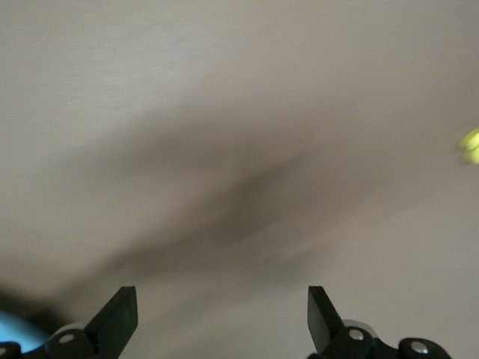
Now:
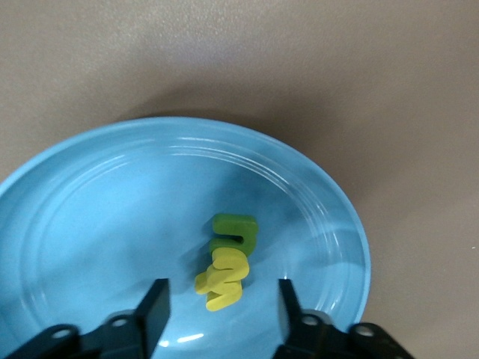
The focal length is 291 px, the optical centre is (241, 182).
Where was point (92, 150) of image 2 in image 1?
out of view
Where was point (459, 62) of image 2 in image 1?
[168, 244]
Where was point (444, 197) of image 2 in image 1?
[180, 338]
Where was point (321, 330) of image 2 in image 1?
on the gripper
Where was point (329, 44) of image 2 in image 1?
[52, 229]
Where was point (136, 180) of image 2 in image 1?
out of view
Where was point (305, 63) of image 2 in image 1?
[33, 241]
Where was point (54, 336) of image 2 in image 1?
on the gripper
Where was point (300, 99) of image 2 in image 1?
[32, 266]
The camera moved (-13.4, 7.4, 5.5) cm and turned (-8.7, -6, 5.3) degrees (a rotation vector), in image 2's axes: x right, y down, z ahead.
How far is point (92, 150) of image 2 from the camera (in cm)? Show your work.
Same point in image 1: out of view, so can't triangulate
Depth ≈ 12.3 cm
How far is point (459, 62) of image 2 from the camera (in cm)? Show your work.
Same point in image 1: (168, 244)
Lens distortion: small
Without the rotation = (168, 244) rotated by (8.7, 6, -5.3) degrees = (205, 203)
Shift in x = 205 - 459 = -254 px
Pixels from centre = 205 - 241 = -36 px
Depth = (focal length × move right - pixels from centre × move ahead) / shift = (291 × (-13.4) - (-36) × 5.5) / (-254) = (-3899.4 - (-198)) / (-254) = -3701.4 / (-254) = 14.6 cm
